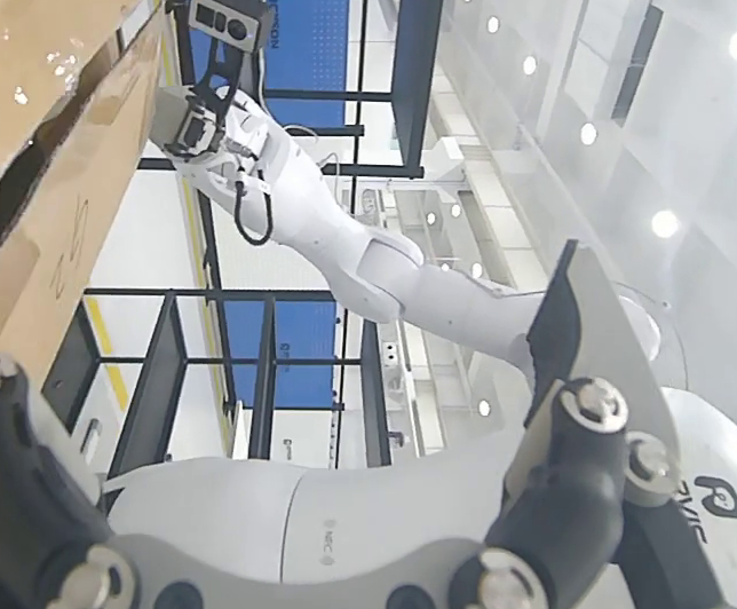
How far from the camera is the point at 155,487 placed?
56.1cm

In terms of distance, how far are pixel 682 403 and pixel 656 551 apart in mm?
512

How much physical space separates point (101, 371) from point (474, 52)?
5.64 m

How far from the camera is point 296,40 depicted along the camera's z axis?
288.3 centimetres

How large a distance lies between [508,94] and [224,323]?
4229 mm

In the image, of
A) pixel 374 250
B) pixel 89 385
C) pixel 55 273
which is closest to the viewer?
pixel 55 273

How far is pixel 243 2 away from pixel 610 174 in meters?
5.74

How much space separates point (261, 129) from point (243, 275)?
3488mm

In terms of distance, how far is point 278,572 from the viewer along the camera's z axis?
0.49m

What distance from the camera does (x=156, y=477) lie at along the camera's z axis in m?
0.58

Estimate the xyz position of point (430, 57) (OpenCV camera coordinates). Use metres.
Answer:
(0.111, -0.422, 0.913)

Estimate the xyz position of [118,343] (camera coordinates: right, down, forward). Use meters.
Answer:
(-1.081, 0.180, 2.310)

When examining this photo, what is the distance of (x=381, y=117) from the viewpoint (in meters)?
3.45

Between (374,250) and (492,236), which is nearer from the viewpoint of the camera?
(374,250)

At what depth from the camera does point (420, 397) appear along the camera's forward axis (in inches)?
215.03

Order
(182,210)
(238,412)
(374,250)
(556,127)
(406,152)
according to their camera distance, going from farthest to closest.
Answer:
(556,127) → (238,412) → (182,210) → (406,152) → (374,250)

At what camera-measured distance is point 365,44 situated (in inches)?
123.21

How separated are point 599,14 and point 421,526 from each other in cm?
573.1

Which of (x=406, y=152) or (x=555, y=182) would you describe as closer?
(x=406, y=152)

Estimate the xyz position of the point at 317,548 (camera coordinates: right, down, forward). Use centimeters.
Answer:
(-4.5, 20.9, 50.1)

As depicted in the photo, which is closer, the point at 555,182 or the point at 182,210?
the point at 182,210

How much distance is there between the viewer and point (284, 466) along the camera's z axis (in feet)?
1.96

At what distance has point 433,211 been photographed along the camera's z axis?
241.49 inches
